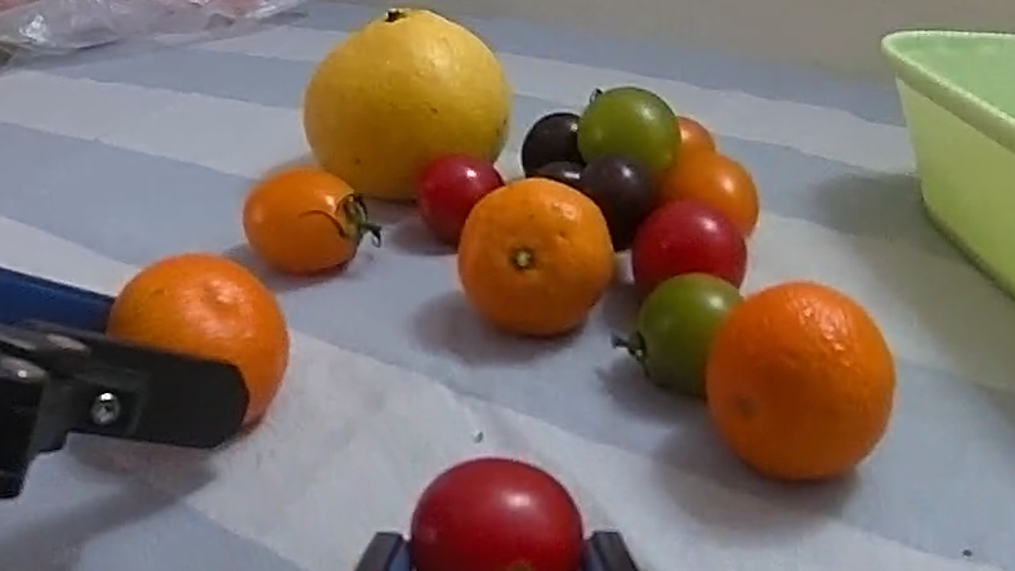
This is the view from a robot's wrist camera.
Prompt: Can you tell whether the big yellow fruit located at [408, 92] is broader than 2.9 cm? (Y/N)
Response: Y

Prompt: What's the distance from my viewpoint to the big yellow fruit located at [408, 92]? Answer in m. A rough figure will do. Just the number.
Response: 0.26

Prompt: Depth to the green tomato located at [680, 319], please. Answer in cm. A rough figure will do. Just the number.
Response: 21

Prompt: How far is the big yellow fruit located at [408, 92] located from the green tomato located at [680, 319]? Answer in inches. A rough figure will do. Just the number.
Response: 4

